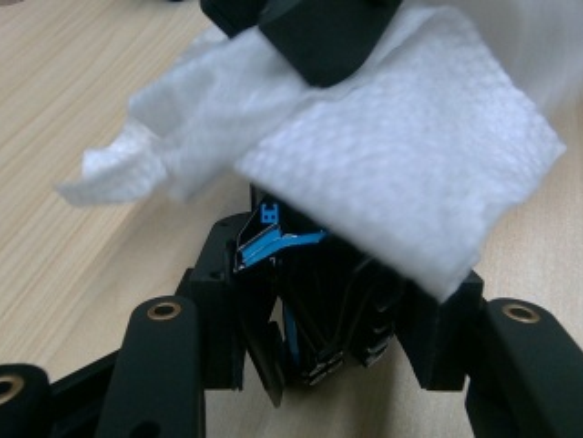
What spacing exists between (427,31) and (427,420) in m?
0.099

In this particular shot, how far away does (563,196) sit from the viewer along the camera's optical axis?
0.144 metres

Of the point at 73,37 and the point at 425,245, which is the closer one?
the point at 425,245

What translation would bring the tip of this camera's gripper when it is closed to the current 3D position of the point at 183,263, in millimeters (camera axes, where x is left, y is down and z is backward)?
(48, 9, -34)

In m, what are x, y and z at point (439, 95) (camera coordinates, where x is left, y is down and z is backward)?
(-0.032, -0.027, -0.087)

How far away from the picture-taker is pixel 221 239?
89 millimetres

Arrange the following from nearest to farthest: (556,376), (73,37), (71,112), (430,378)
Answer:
(556,376)
(430,378)
(71,112)
(73,37)

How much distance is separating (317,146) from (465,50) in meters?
0.044

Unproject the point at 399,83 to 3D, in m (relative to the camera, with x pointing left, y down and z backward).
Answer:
(-0.023, -0.029, -0.085)

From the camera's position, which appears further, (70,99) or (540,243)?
(70,99)

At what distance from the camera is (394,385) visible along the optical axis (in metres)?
0.114

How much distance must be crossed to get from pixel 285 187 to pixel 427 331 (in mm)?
38

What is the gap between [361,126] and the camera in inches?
3.17

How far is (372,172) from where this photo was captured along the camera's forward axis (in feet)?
0.233

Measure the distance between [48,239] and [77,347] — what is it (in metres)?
0.055

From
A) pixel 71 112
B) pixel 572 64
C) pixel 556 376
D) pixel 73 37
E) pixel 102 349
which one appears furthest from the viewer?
pixel 73 37

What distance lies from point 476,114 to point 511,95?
0.036 ft

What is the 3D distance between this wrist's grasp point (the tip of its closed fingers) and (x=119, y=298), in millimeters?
78

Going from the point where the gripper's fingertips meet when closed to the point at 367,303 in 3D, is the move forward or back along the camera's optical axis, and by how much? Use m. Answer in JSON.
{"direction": "back", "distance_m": 0.034}

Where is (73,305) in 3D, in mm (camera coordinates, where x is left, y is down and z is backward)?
(80, 32, -143)

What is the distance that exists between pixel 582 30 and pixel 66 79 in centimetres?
28.5

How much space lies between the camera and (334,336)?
0.273 ft

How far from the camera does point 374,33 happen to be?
0.085 m

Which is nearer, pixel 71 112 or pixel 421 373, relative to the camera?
pixel 421 373

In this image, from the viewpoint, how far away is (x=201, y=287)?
0.073 meters

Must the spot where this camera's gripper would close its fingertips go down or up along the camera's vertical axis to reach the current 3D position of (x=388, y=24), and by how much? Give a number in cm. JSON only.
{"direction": "up", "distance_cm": 5.1}

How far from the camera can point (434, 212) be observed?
0.062 meters
